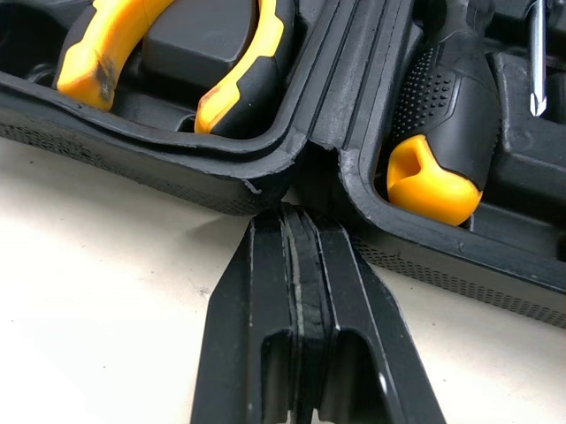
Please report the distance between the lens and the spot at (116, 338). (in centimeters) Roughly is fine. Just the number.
9
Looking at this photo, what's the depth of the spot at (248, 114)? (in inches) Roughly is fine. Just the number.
3
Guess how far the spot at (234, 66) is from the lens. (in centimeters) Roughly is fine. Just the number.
9
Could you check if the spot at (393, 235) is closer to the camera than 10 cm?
Yes.
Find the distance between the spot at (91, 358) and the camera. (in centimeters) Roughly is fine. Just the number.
9
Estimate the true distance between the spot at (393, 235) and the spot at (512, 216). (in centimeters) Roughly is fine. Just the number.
6
